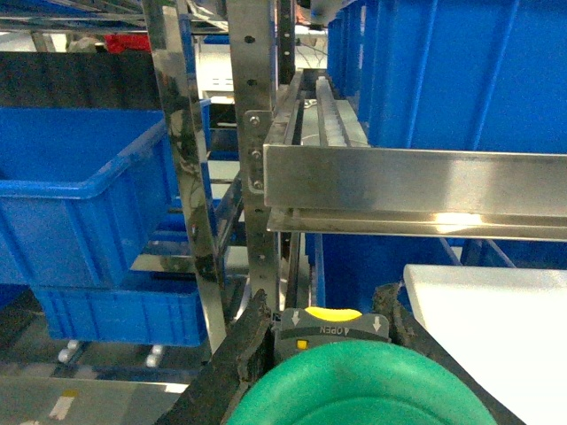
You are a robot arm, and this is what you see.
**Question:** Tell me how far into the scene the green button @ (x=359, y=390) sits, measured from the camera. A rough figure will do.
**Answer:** Depth: 6 centimeters.

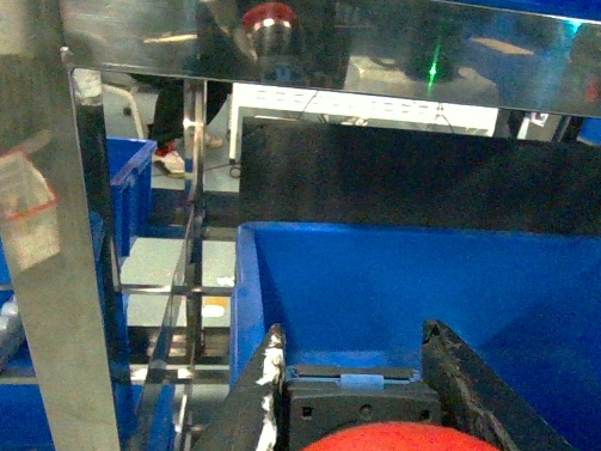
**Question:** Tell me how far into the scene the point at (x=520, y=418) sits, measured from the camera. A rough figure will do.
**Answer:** Depth: 7 centimeters.

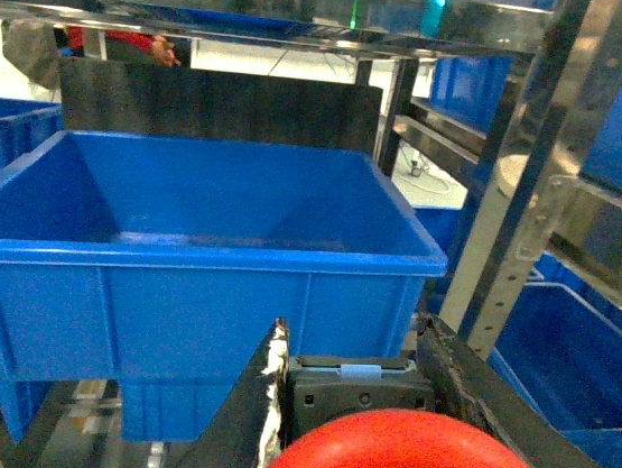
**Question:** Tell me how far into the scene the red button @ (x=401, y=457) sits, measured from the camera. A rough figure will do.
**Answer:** Depth: 6 centimeters.

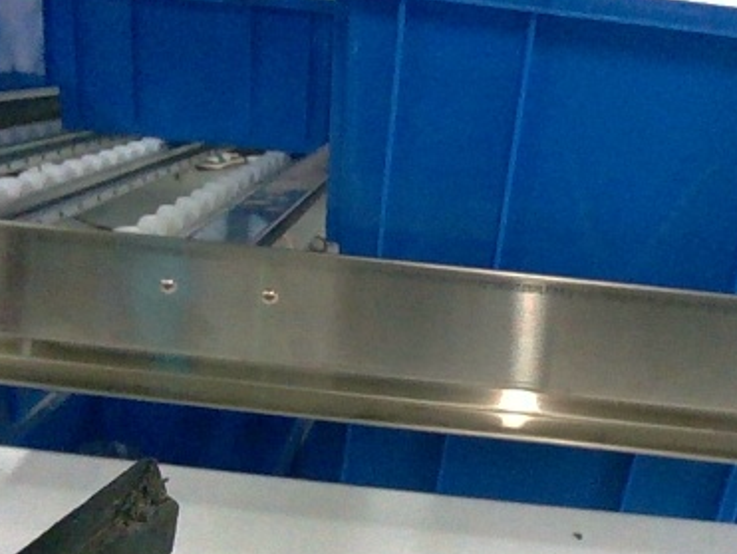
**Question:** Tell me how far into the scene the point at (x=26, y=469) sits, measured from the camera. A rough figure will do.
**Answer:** Depth: 53 centimeters.

